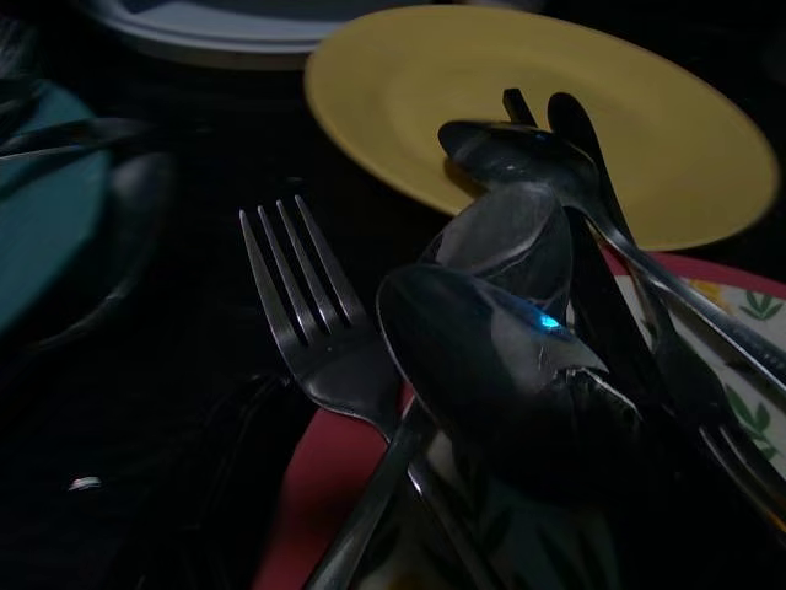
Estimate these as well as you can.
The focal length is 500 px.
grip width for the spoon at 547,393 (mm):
30
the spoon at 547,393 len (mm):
57
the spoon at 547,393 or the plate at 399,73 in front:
spoon
